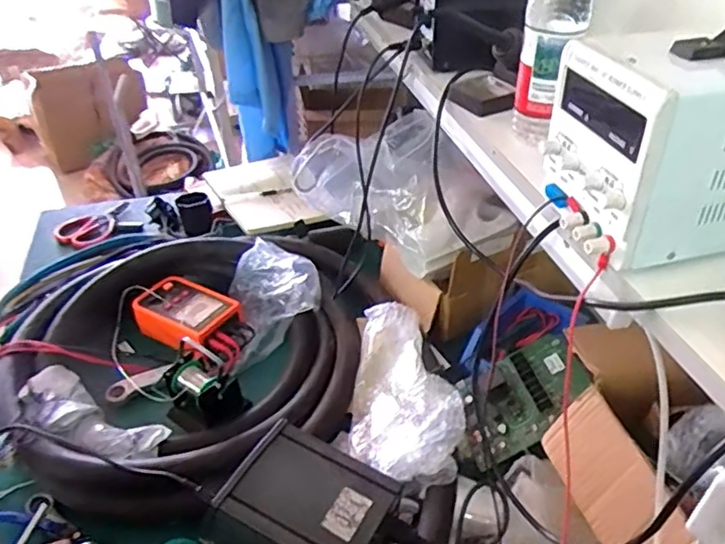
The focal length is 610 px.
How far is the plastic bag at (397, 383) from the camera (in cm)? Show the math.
Edges: (401, 305), (402, 483)
Actual size ≈ 25.3 cm
Apparent size = √((402 − 401)² + (483 − 305)²) = 178 px
Depth = focal length × actual size ÷ apparent size = 610 × 25.3 ÷ 178 = 86.7 cm
